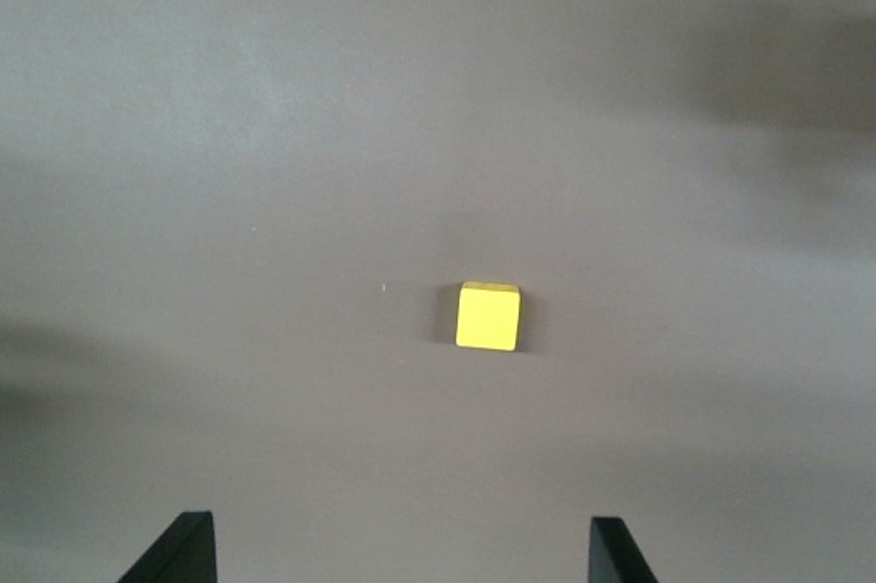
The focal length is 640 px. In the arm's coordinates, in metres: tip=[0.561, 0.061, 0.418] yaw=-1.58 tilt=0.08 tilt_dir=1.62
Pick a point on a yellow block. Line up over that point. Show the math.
Yellow block: at (488, 307)
Spot straight below the gripper: (470, 317)
Gap right in the picture ~ 0.015 m
Gap up in the picture ~ 0.009 m
Picture right, in the arm's axes = (cos(yaw), sin(yaw)) = (cos(-1.58), sin(-1.58)) = (-0.009, -1.000)
Picture up, in the arm's axes = (-sin(yaw), cos(yaw)) = (1.000, -0.009)
Move = gap right * picture right + gap up * picture up = 0.015 * (-0.009, -1.000) + 0.009 * (1.000, -0.009) = (0.009, -0.015) m
Target = tip + move = (0.561, 0.061) + (0.009, -0.015) = (0.570, 0.046) m
Distance to move = sqrt(0.009**2 + (-0.015)**2) = 0.017 m
Lined up to begin with (within 0.02 m)? 0.017 < 0.02, so yes
